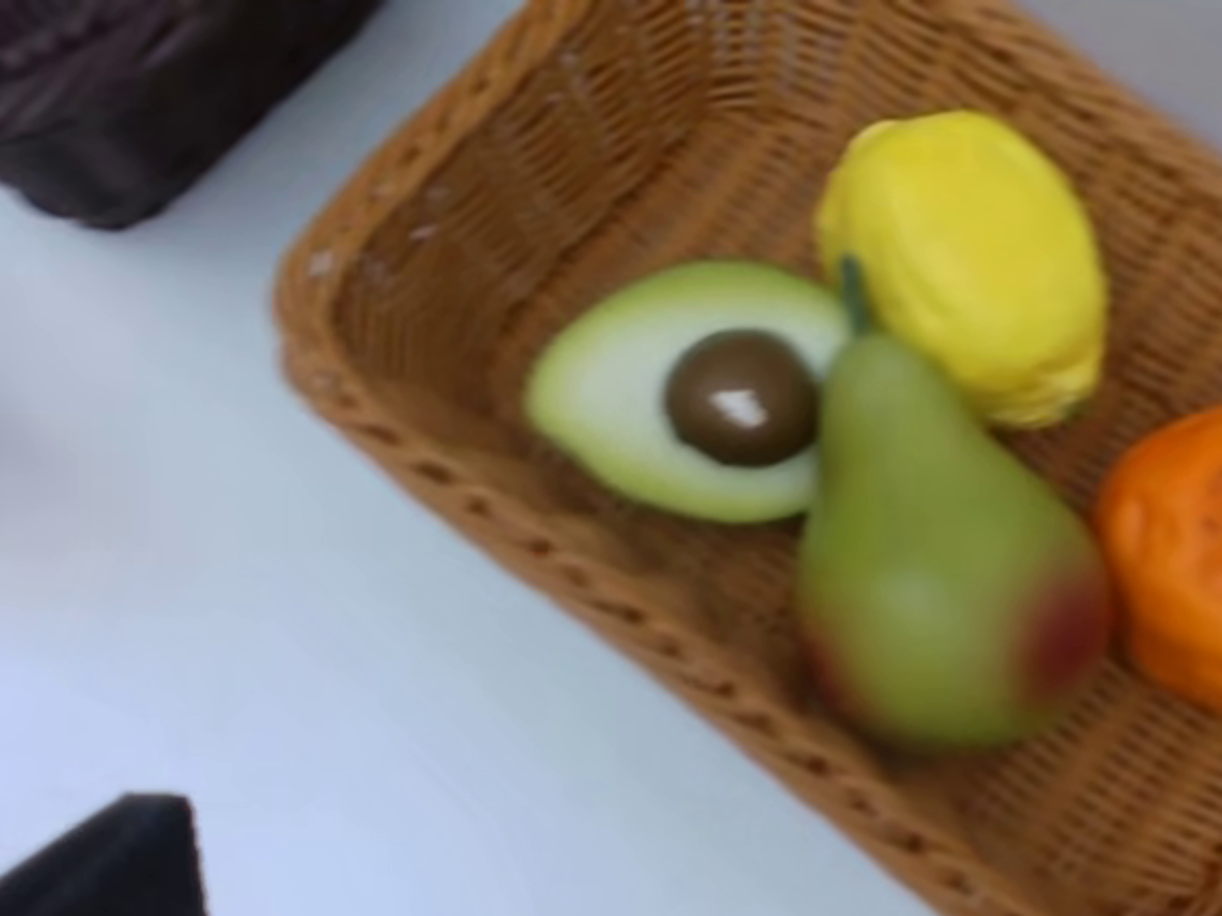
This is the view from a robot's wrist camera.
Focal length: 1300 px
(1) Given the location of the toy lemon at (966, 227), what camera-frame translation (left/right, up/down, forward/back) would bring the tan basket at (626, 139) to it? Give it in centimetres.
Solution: Right by 8.2 cm, down by 3.6 cm and back by 5.3 cm.
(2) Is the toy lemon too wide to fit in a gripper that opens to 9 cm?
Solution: No.
